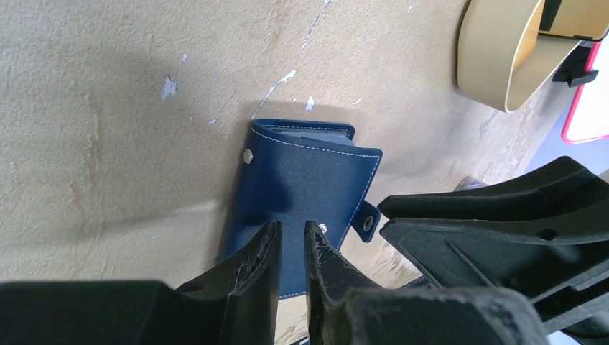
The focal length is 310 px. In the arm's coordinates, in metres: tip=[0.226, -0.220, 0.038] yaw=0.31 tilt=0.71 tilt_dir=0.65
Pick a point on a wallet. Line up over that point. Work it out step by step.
Wallet: at (305, 175)
Spot straight below the gripper: (279, 214)
Offset right in the image ≈ 0.015 m
Offset up in the image ≈ 0.018 m
Image right, in the arm's axes = (cos(yaw), sin(yaw)) = (cos(0.31), sin(0.31)) = (0.952, 0.305)
Image up, in the arm's axes = (-sin(yaw), cos(yaw)) = (-0.305, 0.952)
Move = offset right × image right + offset up × image up = 0.015 × (0.952, 0.305) + 0.018 × (-0.305, 0.952) = (0.009, 0.022) m
Goal = tip + move = (0.226, -0.220) + (0.009, 0.022) = (0.235, -0.198) m
Distance to move = √(0.009² + 0.022²) = 0.024 m
Lined up before moving (within 0.02 m)? 0.024 ≥ 0.02, so no
